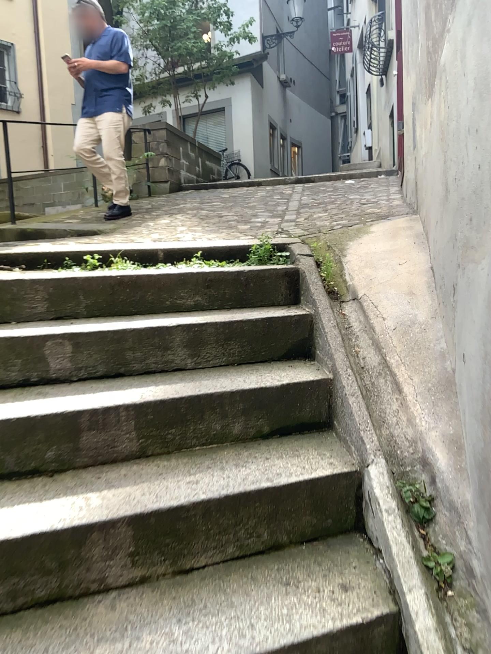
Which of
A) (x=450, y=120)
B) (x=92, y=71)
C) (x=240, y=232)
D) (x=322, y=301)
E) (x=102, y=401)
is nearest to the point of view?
(x=450, y=120)

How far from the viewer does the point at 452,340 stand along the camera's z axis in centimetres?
168

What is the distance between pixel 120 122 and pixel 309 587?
399cm

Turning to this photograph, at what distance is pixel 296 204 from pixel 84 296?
2.31m

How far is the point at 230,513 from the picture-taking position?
1415 millimetres

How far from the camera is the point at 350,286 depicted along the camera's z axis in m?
2.26

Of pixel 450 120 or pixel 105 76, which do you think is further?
pixel 105 76

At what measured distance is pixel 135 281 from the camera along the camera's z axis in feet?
7.32

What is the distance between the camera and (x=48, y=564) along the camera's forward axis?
1.26 metres

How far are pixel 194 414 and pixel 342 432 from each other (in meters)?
0.46

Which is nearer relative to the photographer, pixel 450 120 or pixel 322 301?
pixel 450 120

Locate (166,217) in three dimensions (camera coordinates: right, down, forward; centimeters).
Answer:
(-58, -77, 407)

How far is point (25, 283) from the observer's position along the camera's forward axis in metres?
2.14

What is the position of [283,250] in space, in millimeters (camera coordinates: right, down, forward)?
(203, -358, 2814)

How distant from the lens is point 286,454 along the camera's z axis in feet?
5.30

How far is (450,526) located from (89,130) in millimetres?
4123

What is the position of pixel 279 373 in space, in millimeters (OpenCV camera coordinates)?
(117, 182, 1866)

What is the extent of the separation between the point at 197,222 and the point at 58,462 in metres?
2.44

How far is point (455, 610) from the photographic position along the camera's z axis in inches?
46.8

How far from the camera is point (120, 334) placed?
1944 millimetres

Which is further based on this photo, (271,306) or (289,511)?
(271,306)

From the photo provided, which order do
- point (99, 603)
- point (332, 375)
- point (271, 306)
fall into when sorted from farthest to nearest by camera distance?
point (271, 306) > point (332, 375) > point (99, 603)

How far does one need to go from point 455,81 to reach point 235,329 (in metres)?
1.12
